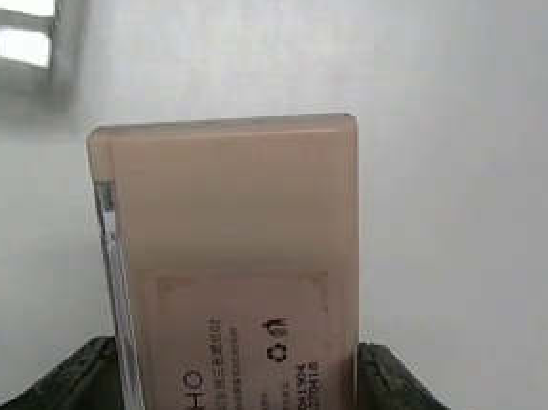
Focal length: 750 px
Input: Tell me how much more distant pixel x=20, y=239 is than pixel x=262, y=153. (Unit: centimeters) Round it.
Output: around 13 cm
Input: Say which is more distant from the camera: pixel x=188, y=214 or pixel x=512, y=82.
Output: pixel x=512, y=82
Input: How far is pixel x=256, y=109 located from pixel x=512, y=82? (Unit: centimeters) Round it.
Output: around 9 cm
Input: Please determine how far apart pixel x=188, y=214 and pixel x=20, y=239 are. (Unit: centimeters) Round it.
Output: around 14 cm
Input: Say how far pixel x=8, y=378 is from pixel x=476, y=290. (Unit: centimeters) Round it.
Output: around 17 cm
